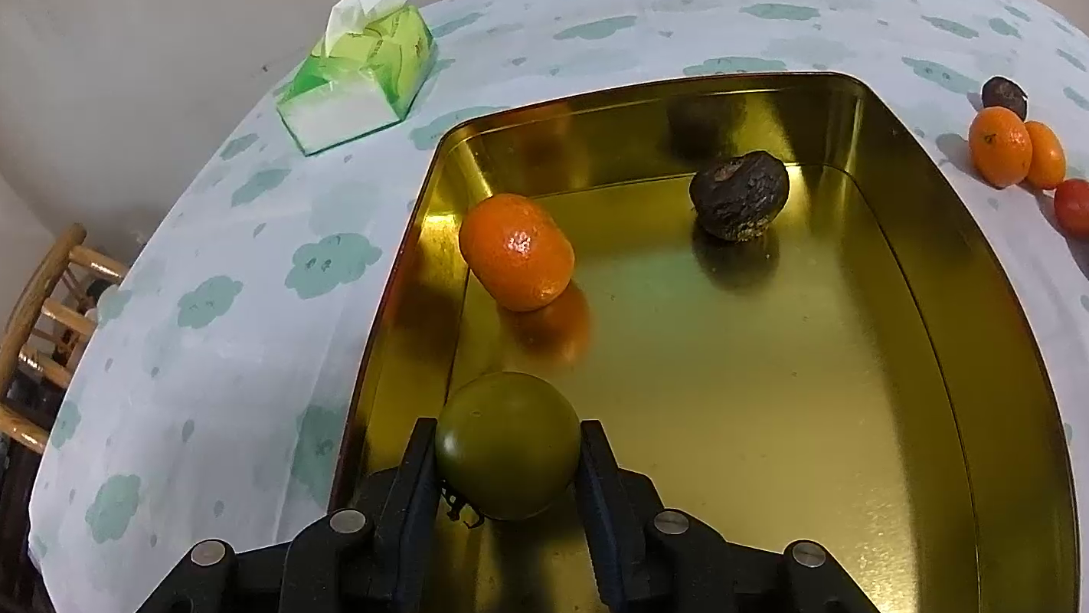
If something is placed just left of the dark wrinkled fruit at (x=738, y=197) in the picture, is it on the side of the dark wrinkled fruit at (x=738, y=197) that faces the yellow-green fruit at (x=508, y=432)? Yes
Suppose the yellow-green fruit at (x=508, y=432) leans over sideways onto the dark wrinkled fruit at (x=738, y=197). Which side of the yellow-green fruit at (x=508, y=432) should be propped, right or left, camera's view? Right
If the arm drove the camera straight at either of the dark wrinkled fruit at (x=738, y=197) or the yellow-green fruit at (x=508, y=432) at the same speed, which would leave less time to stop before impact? The yellow-green fruit
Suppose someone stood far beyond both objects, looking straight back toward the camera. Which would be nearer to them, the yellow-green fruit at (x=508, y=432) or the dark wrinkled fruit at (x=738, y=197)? The dark wrinkled fruit
